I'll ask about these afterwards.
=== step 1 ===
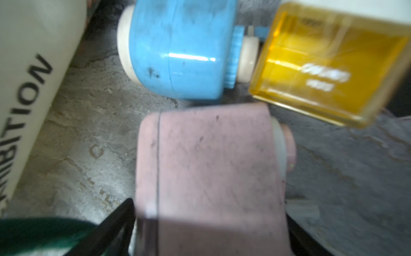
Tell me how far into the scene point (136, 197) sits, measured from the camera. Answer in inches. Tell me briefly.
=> 2.5 inches from the camera.
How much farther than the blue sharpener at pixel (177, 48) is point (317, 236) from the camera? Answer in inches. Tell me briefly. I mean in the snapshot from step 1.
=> About 0.8 inches further away.
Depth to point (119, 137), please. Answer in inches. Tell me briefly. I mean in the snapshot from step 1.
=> Somewhere near 4.9 inches.
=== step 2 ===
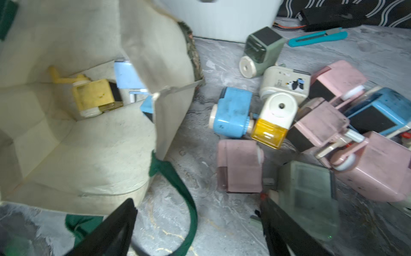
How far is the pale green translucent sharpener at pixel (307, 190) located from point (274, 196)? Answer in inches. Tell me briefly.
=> Roughly 1.7 inches in a straight line.
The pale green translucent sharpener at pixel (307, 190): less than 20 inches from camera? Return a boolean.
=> true
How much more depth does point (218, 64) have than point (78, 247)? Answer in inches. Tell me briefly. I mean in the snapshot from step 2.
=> About 12.9 inches further away.
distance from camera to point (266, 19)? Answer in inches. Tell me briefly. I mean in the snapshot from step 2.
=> About 12.9 inches.
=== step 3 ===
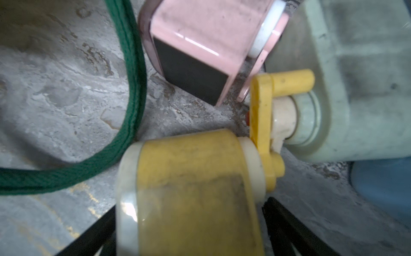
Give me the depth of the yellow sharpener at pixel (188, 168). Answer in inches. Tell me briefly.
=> 2.6 inches.
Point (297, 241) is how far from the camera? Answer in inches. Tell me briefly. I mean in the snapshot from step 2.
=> I'd say 2.4 inches.
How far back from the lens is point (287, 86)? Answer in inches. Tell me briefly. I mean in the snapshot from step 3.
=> It's 2.6 inches away.
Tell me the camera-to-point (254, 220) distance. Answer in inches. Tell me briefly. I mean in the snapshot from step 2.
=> The depth is 9.1 inches.
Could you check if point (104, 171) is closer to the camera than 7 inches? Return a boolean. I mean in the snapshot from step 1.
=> true
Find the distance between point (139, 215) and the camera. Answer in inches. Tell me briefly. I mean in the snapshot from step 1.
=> That's 2.4 inches.
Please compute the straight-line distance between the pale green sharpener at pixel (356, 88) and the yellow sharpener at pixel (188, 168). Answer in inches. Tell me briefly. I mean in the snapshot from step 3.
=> Approximately 3.3 inches.
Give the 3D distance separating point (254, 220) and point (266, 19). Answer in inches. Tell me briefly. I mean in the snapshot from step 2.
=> Looks like 15.3 inches.
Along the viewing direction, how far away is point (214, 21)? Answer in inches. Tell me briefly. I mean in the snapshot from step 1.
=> It's about 2.7 inches away.
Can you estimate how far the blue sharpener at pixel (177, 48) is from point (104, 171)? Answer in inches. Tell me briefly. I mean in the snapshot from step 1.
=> approx 4.4 inches
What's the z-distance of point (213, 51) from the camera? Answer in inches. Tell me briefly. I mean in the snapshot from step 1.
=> Around 2.8 inches.
